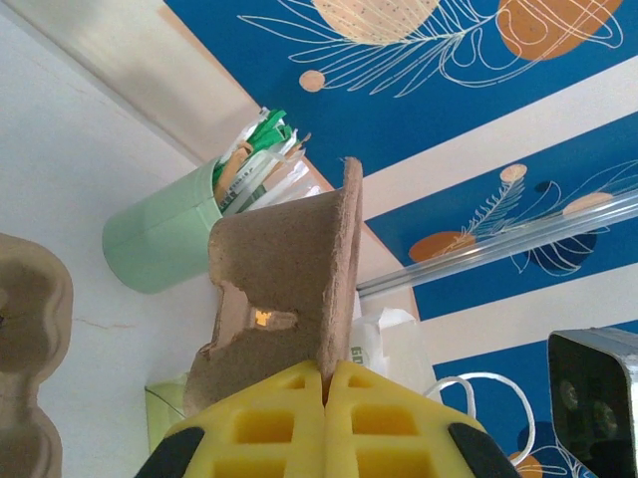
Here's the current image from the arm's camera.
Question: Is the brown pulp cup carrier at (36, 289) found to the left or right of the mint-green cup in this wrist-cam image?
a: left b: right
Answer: a

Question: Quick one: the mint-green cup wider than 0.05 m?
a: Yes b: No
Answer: a

